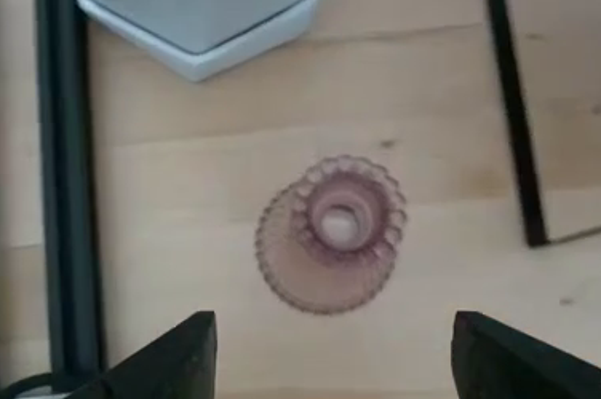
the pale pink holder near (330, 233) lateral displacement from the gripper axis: 1.3 cm right
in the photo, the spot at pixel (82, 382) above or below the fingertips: below
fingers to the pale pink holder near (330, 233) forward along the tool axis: 14.6 cm
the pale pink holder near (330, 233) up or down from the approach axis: down
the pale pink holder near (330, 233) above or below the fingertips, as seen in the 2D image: above
